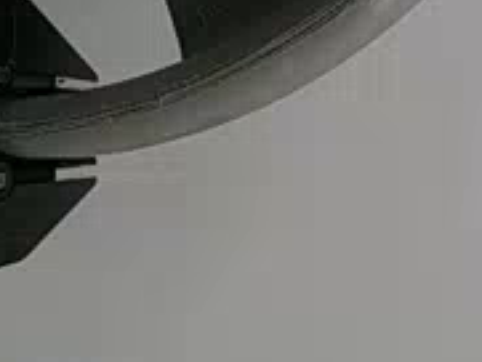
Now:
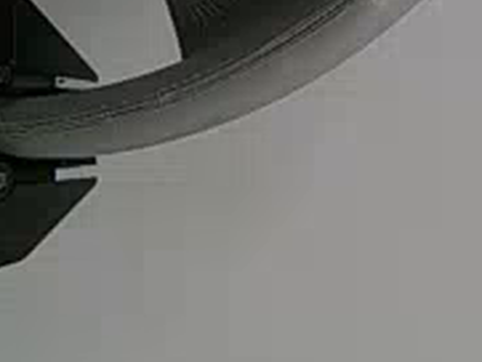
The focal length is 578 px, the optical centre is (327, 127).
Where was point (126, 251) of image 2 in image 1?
[104, 247]
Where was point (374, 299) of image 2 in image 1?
[315, 287]
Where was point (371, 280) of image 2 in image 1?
[313, 271]
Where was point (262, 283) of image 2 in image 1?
[221, 274]
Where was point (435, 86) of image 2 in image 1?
[367, 110]
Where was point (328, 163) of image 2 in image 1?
[279, 173]
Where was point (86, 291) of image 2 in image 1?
[68, 282]
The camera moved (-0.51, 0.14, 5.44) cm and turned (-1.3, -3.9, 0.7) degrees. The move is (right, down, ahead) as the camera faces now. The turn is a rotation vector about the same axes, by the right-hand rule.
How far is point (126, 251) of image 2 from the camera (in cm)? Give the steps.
Same point in image 1: (104, 247)
Lens distortion: small
With the camera's turn undone = (104, 247) rotated by (1.3, 3.9, -0.7) degrees = (150, 233)
Shift in x = 150 - 126 = 24 px
Pixels from centre = 150 - 327 = -177 px
Depth = (focal length * move right - pixels from centre * move ahead) / shift = (578 * (-0.51) - (-177) * 5.44) / 24 = (-294.78 - (-962.88)) / 24 = 668.1 / 24 = 27.8 cm
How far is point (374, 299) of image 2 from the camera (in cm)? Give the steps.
Same point in image 1: (315, 287)
Lens distortion: small
With the camera's turn undone = (315, 287) rotated by (1.3, 3.9, -0.7) degrees = (356, 273)
Shift in y = 273 - 299 = -26 px
Pixels from centre = 273 - 127 = 146 px
Depth = (focal length * move down - pixels from centre * move ahead) / shift = (578 * 0.14 - 146 * 5.44) / (-26) = (80.92 - 794.24) / (-26) = -713.32 / (-26) = 27.4 cm
